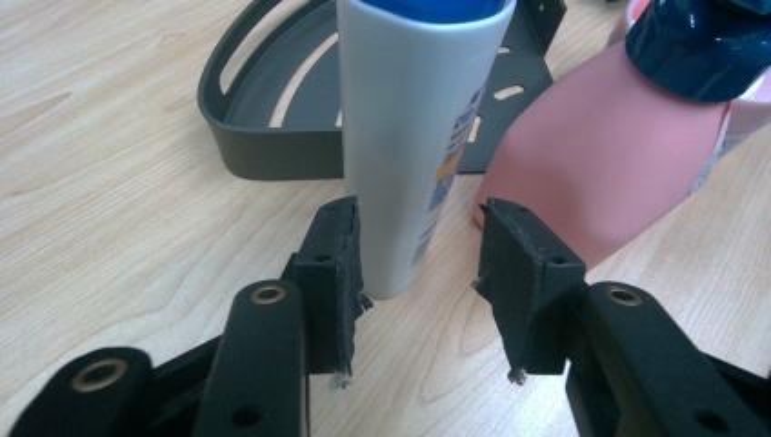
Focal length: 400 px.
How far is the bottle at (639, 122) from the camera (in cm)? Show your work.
True span: about 5.8 cm
Opposite edges: (588, 60), (695, 189)
Span in the image = sqrt((695 - 588)^2 + (189 - 60)^2) = 168 px
Distance from the camera = focal length * true span / span in the image = 400 * 5.8 / 168 = 13.8 cm
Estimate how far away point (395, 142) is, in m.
0.10
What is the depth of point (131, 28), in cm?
27.8
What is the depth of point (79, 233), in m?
0.20
